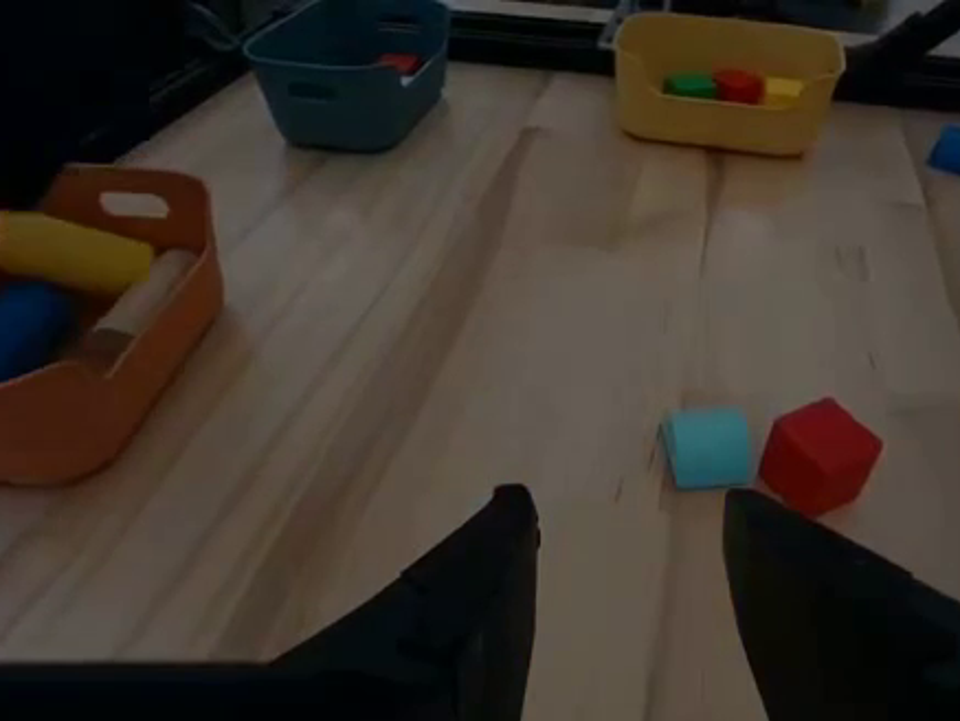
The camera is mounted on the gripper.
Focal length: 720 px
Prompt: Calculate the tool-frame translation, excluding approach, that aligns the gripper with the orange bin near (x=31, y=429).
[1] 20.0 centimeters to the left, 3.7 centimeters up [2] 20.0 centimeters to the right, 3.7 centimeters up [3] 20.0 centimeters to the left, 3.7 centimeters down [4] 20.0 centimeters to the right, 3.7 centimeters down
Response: [3] 20.0 centimeters to the left, 3.7 centimeters down

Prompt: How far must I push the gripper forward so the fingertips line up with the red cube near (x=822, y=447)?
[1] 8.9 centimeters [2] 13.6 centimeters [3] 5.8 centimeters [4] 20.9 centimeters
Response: [2] 13.6 centimeters

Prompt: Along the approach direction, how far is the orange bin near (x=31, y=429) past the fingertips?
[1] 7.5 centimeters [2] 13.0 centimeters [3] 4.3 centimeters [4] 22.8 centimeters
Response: [2] 13.0 centimeters

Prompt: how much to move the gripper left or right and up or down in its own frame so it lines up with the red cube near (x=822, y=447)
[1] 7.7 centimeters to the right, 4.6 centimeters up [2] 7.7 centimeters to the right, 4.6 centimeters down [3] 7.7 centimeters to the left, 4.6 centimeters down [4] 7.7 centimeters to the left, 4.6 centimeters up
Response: [2] 7.7 centimeters to the right, 4.6 centimeters down

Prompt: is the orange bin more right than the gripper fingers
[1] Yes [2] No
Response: [2] No

